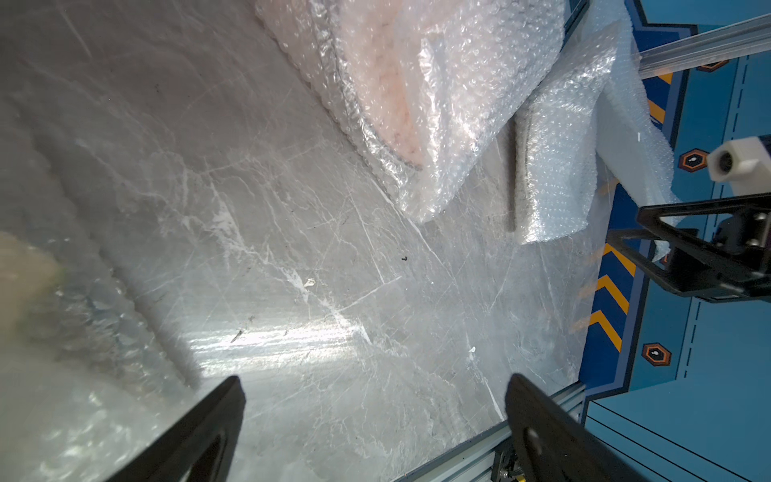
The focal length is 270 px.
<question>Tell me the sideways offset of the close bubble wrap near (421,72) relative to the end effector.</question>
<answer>24mm to the right</answer>
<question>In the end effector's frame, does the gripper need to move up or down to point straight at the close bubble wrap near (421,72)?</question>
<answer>up</answer>
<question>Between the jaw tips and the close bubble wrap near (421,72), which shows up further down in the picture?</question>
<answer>the jaw tips</answer>
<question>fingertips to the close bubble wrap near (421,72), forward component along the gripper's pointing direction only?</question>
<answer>103mm</answer>
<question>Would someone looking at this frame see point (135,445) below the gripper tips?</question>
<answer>yes</answer>
